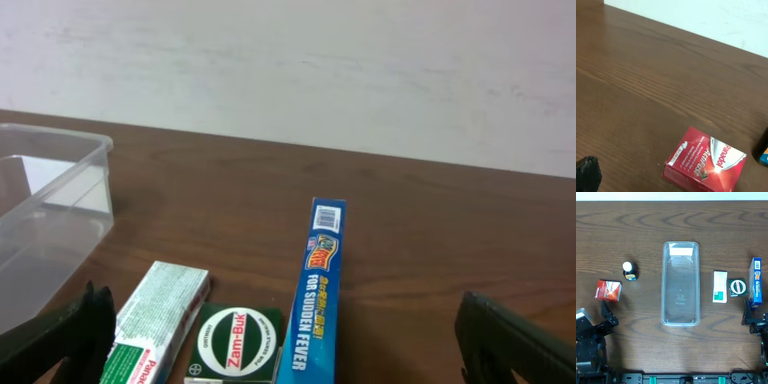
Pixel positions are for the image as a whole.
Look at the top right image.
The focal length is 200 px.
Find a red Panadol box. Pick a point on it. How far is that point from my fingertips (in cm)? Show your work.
Where the fingertips would meet: at (687, 166), depth ≈ 9.5 cm
Red Panadol box: at (705, 164), depth ≈ 24.1 cm
Ahead = object depth - fingertip depth = 24.1 - 9.5 = 14.6 cm
Right of the fingertips ≈ 2.0 cm
Down from the fingertips ≈ 5.0 cm
Total distance = √(ahead² + right² + down²) = √(14.6² + 2.0² + 5.0²) = 15.6 cm
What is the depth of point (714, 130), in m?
0.332
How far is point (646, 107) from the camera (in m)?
0.343
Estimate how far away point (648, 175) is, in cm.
25.1
